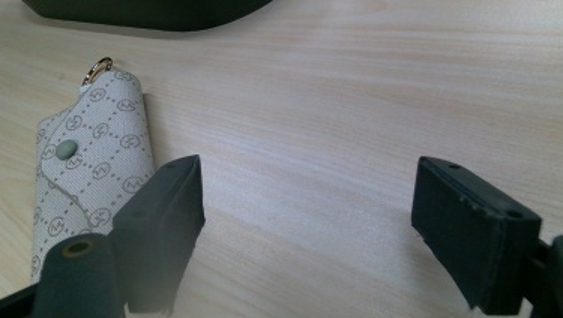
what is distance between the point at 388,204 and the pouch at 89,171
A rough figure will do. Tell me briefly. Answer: Roughly 5 in in a straight line.
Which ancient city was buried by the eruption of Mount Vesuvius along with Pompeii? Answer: Herculaneum
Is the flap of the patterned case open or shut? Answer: Shut
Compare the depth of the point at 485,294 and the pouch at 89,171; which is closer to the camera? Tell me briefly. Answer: I'd say the point at 485,294.
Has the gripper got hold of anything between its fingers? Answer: No, there is nothing between the gripper's fingers.
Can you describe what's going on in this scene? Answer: A pale case with a repeating circular pattern and a metal ring lies on a light wood-grain surface at the left. Two dark gripper fingers reach in from the bottom, and part of a dark, rounded object shows at the top edge.
